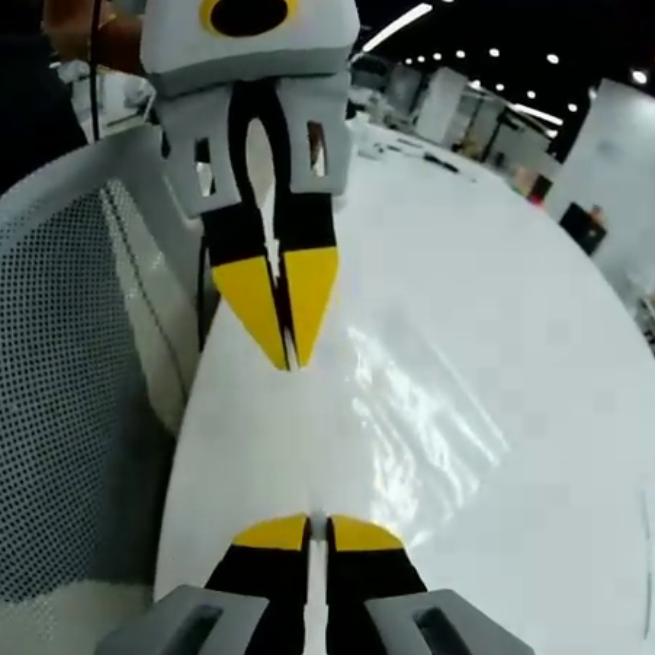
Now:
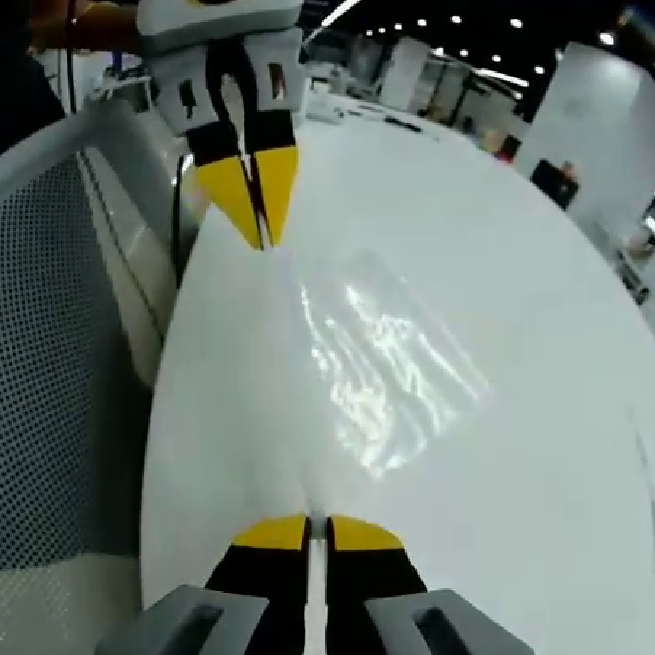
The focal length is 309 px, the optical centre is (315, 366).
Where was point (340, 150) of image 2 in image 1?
[377, 190]
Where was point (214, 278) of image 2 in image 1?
[240, 337]
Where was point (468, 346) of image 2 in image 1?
[490, 427]
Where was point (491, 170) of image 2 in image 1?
[522, 216]
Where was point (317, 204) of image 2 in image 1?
[351, 255]
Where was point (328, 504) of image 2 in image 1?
hidden
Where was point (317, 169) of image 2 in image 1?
[353, 212]
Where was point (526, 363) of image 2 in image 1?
[544, 443]
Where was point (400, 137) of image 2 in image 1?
[436, 177]
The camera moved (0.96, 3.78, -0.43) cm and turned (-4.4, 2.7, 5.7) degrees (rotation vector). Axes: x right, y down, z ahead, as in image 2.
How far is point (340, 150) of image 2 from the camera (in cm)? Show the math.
Match in image 1: (377, 190)
Lens distortion: too large to triangulate
Estimated depth ≈ 47.2 cm
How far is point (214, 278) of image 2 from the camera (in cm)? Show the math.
Match in image 1: (240, 337)
Lens distortion: too large to triangulate
Estimated depth ≈ 23.2 cm
